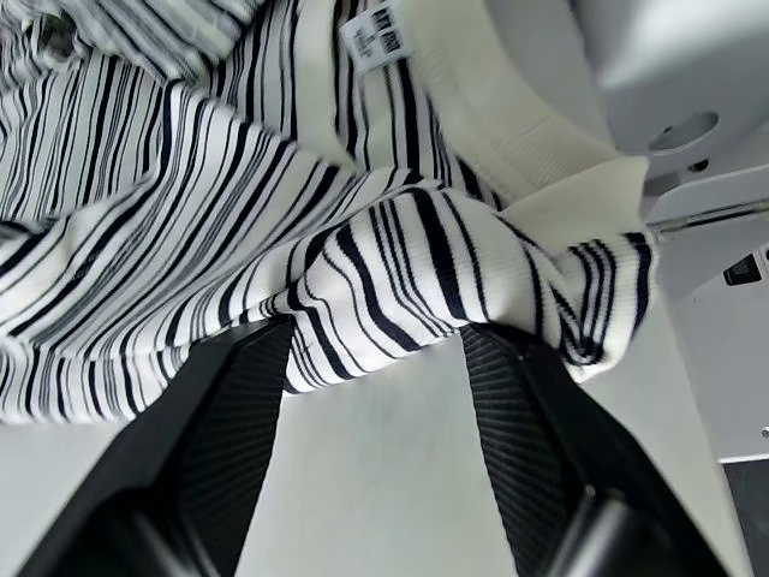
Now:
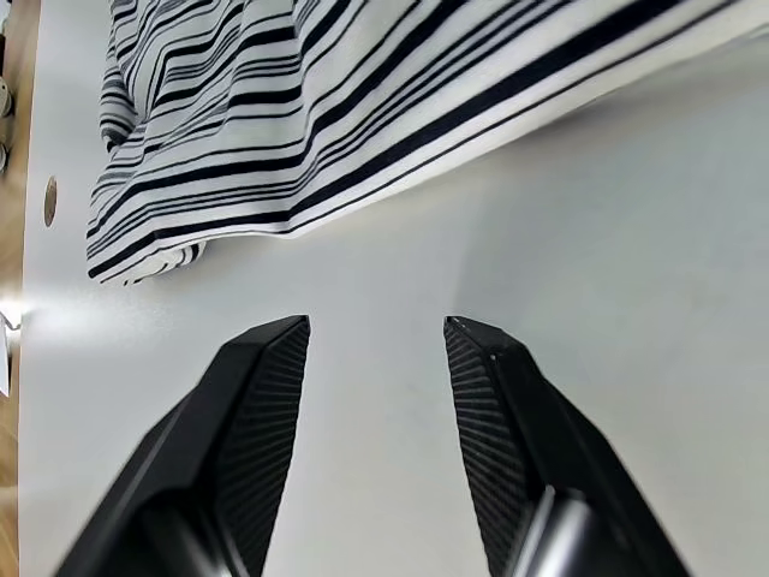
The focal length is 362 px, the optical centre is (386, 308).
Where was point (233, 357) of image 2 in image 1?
on the gripper
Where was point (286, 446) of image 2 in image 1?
on the gripper
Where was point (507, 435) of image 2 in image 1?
on the gripper
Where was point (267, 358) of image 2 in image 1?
on the gripper
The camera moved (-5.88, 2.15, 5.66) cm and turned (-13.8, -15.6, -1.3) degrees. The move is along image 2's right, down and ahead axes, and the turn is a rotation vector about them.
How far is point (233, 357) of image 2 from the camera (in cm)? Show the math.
In image 1: it moves with the camera, so can't triangulate
Depth by eye ≈ 6.8 cm
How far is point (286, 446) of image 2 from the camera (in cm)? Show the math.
In image 1: it moves with the camera, so can't triangulate
Depth by eye ≈ 8.1 cm
